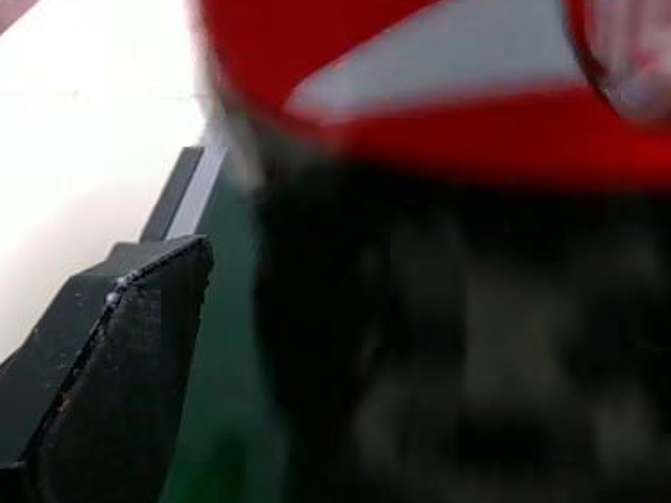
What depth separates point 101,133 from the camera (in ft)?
1.007

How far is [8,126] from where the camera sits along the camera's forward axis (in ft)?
1.044

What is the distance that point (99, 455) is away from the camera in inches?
2.73

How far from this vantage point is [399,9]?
6.1 cm

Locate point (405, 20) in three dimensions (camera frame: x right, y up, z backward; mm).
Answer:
(6, 20, -61)

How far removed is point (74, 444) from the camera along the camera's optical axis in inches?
2.53

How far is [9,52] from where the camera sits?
1.243ft

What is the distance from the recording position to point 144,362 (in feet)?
0.257

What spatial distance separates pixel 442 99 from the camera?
0.210ft

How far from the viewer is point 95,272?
0.266 feet

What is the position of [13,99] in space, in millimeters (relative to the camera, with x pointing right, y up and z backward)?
(-149, 71, -337)

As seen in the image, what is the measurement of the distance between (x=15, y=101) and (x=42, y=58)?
0.045m

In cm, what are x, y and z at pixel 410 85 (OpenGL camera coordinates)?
(0.7, 1.5, -6.4)
